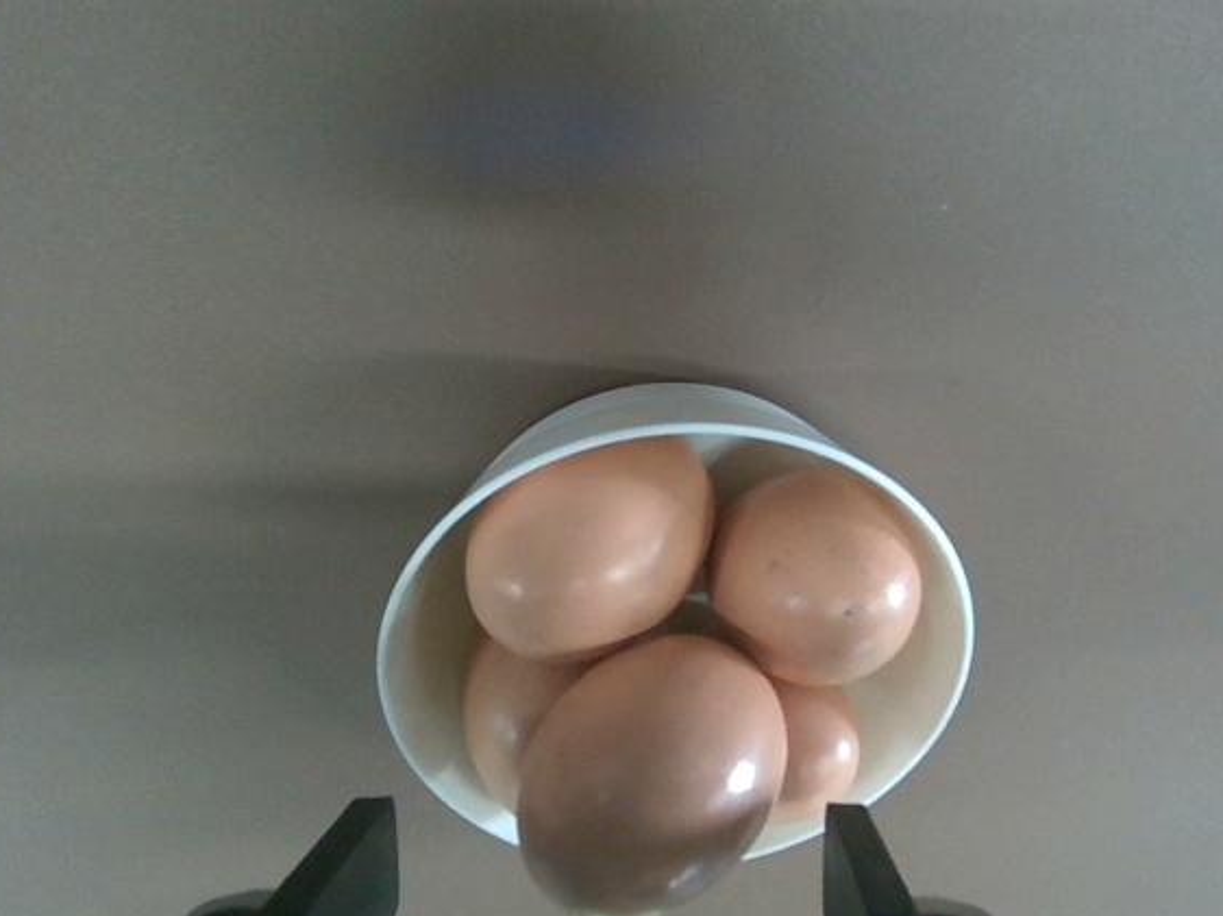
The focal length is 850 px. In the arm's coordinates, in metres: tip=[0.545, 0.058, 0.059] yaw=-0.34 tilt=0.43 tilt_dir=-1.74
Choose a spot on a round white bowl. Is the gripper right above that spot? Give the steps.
Round white bowl: pixel (416, 623)
Where the gripper would land: (618, 832)
Gap right in the picture ≈ -0.038 m
Gap up in the picture ≈ 0.034 m
Picture right, in the arm's axes = (cos(yaw), sin(yaw)) = (cos(-0.34), sin(-0.34)) = (0.943, -0.333)
Picture up, in the arm's axes = (-sin(yaw), cos(yaw)) = (0.333, 0.943)
Move = gap right · picture right + gap up · picture up = -0.038 · (0.943, -0.333) + 0.034 · (0.333, 0.943) = (-0.025, 0.045) m
Goal = tip + move = (0.545, 0.058) + (-0.025, 0.045) = (0.520, 0.103) m
Distance to move = √((-0.025)² + 0.045²) = 0.051 m
Lined up (within 0.02 m)? 0.051 ≥ 0.02, so no
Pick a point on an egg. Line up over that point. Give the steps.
Egg: pixel (649, 771)
Where the gripper would land: (618, 832)
Gap right in the picture ≈ 0.006 m
Gap up in the picture ≈ 0.025 m
Picture right, in the arm's axes = (cos(yaw), sin(yaw)) = (cos(-0.34), sin(-0.34)) = (0.943, -0.333)
Picture up, in the arm's axes = (-sin(yaw), cos(yaw)) = (0.333, 0.943)
Move = gap right · picture right + gap up · picture up = 0.006 · (0.943, -0.333) + 0.025 · (0.333, 0.943) = (0.014, 0.022) m
Goal = tip + move = (0.545, 0.058) + (0.014, 0.022) = (0.559, 0.080) m
Distance to move = √(0.014² + 0.022²) = 0.026 m
Lined up to begin with (within 0.02 m)? 0.026 ≥ 0.02, so no
